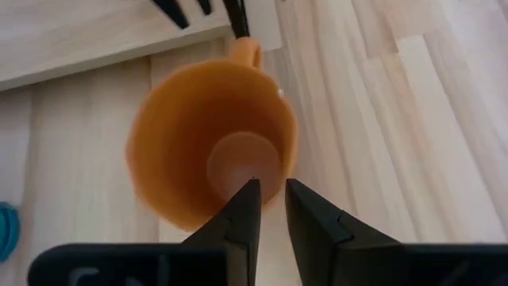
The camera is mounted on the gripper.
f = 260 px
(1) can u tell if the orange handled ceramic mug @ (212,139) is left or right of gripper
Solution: With the gripper as reference, the orange handled ceramic mug @ (212,139) sits to the left.
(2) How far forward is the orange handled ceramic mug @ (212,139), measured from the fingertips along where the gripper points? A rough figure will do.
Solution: The forward distance from the fingertips along the tool axis to the orange handled ceramic mug @ (212,139) is 10 cm.
